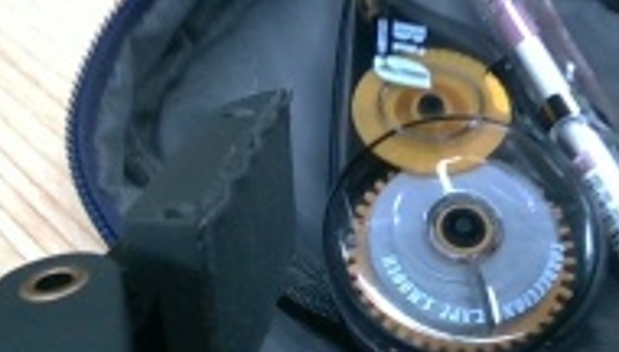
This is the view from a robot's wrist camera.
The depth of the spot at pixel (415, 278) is 0.121 metres.
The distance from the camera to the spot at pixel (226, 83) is 0.153 metres.
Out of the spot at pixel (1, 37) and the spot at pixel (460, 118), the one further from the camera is the spot at pixel (1, 37).
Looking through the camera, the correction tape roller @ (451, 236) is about 0.123 metres away.
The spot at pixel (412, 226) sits 0.124 metres from the camera.
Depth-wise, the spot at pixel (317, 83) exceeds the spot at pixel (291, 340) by 0.038 metres.
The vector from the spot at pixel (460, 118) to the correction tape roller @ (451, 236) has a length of 0.024 metres.
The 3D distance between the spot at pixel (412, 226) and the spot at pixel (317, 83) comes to 0.045 metres.
